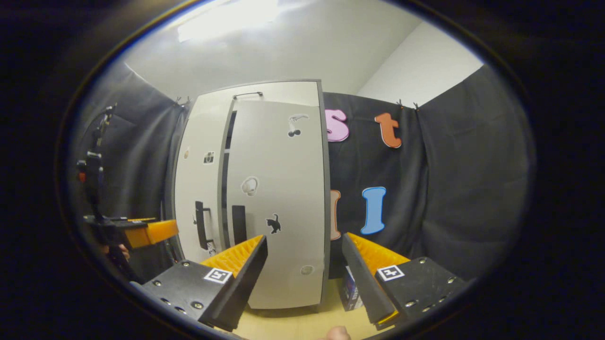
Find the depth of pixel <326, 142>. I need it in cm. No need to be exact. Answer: About 43 centimetres
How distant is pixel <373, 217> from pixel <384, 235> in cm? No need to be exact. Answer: About 18 centimetres
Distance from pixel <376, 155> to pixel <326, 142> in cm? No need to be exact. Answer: About 48 centimetres
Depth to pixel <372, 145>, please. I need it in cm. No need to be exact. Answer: About 78 centimetres
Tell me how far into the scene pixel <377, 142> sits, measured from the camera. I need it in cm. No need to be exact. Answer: About 78 centimetres
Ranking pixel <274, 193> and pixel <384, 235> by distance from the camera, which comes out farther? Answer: Pixel <384, 235>
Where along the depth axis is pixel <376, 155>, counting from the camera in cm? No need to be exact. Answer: About 77 centimetres
